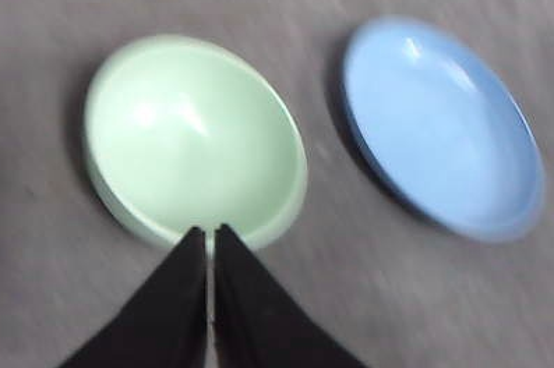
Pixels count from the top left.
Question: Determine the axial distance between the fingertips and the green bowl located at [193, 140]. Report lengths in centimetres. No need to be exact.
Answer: 27 cm.

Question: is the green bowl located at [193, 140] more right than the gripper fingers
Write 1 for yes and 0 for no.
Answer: 0

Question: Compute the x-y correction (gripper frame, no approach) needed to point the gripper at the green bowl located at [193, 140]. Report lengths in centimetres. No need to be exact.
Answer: 1 cm left, then 10 cm down.

